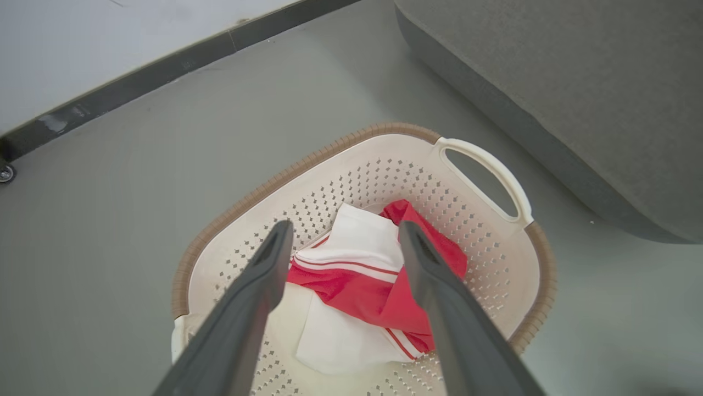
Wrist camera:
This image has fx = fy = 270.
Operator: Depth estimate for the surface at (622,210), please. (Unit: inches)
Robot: 12.4 inches.
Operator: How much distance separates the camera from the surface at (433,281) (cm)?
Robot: 7.3 centimetres.
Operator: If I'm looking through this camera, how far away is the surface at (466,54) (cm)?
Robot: 38.1 centimetres.
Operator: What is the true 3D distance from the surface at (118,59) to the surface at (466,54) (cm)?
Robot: 60.8 centimetres.
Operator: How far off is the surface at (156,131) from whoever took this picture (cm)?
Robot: 49.6 centimetres.
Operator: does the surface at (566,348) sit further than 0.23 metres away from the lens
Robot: Yes.
